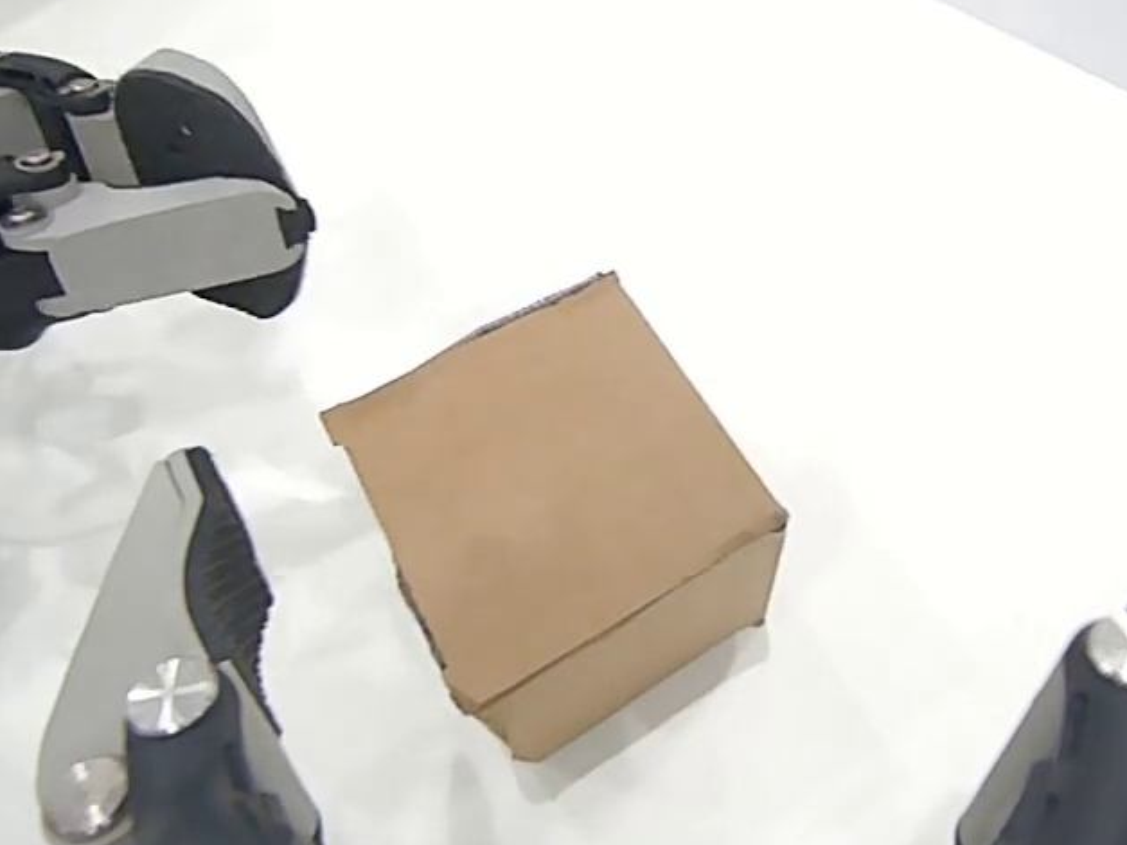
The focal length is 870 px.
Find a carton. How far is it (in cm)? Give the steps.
Position in the image: (563, 507)
Edge pixels: (406, 600), (725, 431)
Apparent size = sqrt((725 - 406)^2 + (600 - 431)^2) = 361 px
Physical size ≈ 7.9 cm
Depth = focal length * physical size / apparent size = 870 * 7.9 / 361 = 19.0 cm
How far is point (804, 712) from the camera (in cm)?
24.4
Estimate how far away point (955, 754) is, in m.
0.237
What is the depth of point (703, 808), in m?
0.233
